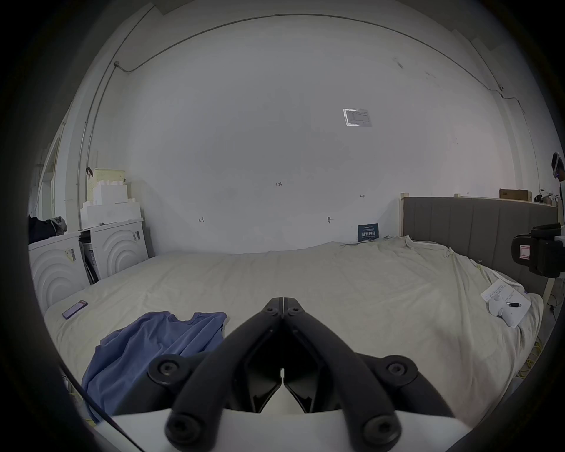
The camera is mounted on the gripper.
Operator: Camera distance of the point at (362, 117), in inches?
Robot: That's 40.9 inches.
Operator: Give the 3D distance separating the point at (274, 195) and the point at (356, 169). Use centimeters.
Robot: It's about 63.5 centimeters.
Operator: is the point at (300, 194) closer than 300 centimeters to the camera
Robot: yes
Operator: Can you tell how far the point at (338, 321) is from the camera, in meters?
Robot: About 0.389 meters.
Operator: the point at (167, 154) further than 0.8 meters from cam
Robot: yes
